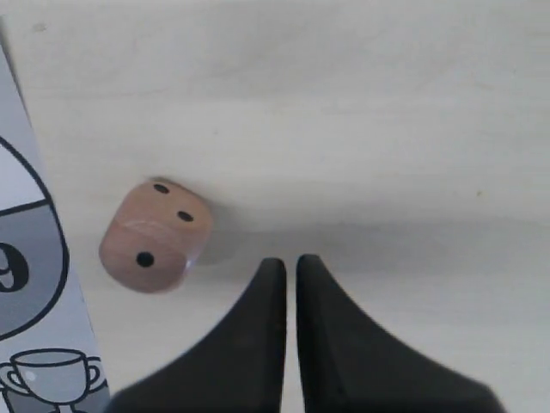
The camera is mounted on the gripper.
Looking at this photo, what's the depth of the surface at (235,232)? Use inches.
6.4 inches
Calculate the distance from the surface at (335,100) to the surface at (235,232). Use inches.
2.4 inches
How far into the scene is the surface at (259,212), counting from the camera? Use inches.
6.3 inches
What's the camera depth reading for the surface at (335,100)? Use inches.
5.7 inches
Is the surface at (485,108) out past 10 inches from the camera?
no
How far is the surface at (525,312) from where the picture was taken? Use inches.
6.8 inches
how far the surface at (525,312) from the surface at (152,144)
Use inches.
6.3 inches
